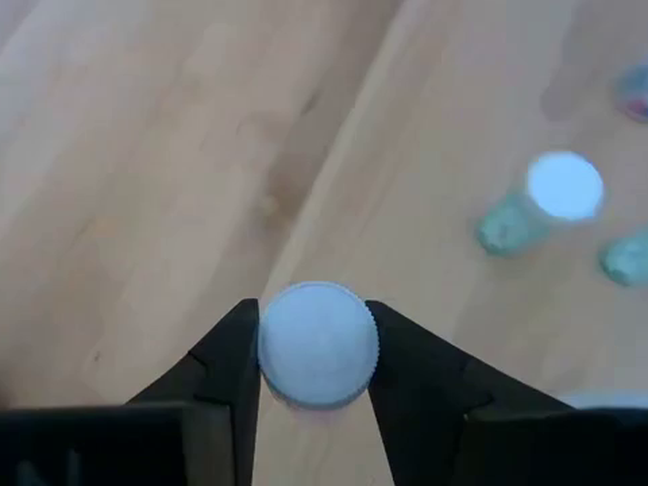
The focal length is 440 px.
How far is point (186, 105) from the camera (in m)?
0.310
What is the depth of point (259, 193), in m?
0.287
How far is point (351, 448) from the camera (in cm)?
20.1
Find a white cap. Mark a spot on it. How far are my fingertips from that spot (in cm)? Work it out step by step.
Where the fingertips would meet: pixel (313, 324), depth ≈ 11.0 cm
White cap: pixel (317, 343), depth ≈ 9.3 cm
Ahead = object depth − fingertip depth = 9.3 − 11.0 = -1.7 cm
Right of the fingertips ≈ 0.0 cm
Down from the fingertips ≈ 0.1 cm
Distance = √(ahead² + right² + down²) = √((-1.7)² + 0.0² + 0.1²) = 1.7 cm
